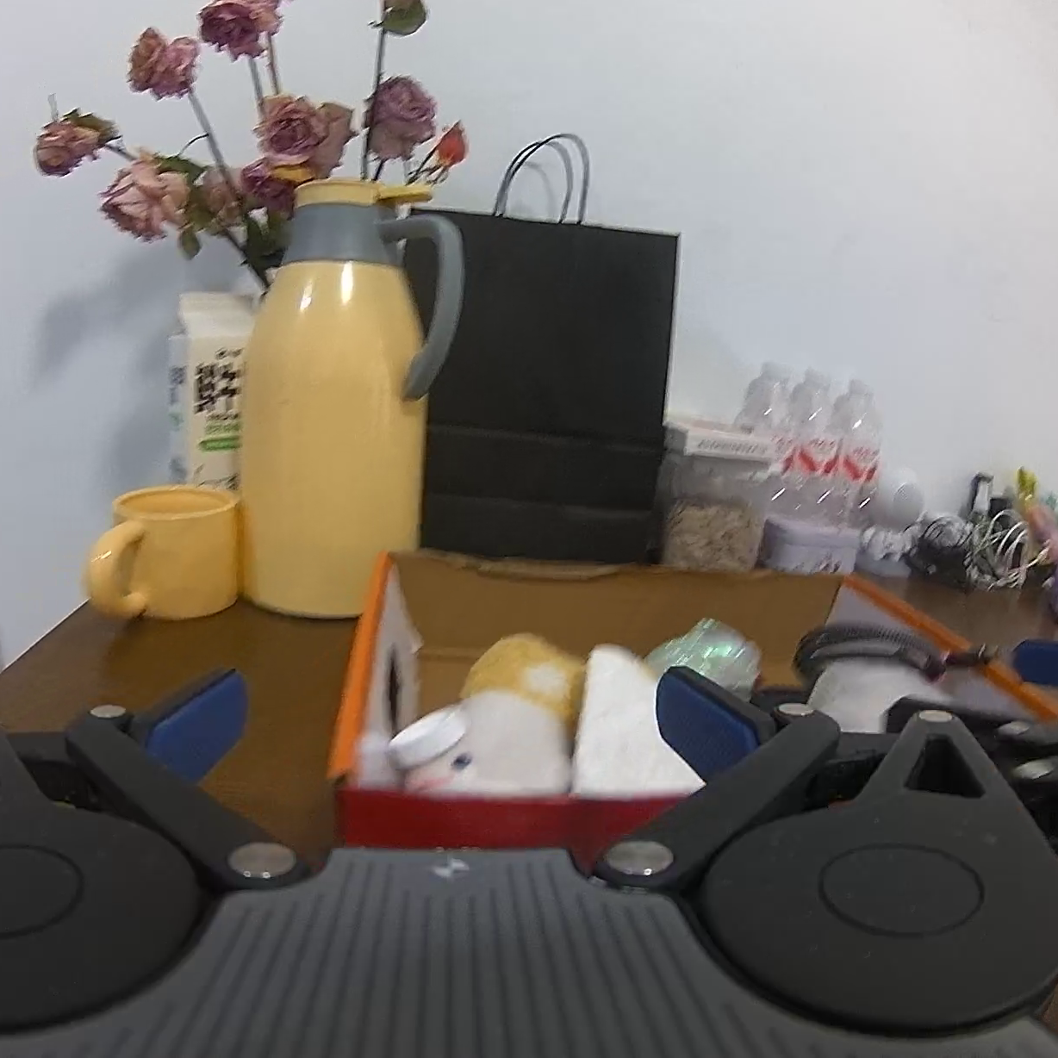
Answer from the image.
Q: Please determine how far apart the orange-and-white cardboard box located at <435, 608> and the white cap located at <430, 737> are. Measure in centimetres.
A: Looks like 16.5 cm.
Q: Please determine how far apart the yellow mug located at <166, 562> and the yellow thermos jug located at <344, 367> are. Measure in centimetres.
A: Looks like 17.9 cm.
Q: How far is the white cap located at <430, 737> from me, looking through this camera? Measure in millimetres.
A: Its depth is about 230 mm.
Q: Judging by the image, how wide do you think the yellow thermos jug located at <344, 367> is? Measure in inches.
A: Best guess: 5.1 in.
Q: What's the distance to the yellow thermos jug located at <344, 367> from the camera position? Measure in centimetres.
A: About 41.4 cm from the camera.
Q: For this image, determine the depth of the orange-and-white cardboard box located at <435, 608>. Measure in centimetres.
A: Depth: 39.3 cm.
